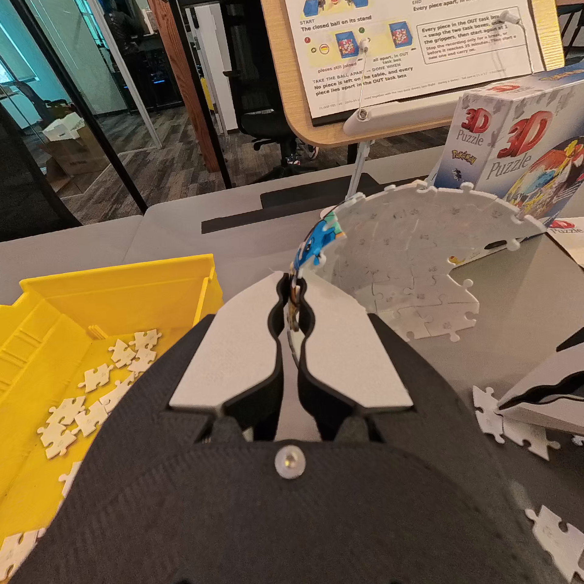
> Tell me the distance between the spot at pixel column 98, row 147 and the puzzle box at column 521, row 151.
417 centimeters
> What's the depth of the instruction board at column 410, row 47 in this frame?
28 centimeters
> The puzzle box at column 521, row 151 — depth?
23 centimeters
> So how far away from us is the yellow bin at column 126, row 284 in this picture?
27 centimeters
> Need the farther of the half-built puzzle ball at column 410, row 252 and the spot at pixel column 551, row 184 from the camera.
the spot at pixel column 551, row 184
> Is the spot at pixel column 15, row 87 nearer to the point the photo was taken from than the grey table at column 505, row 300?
nope
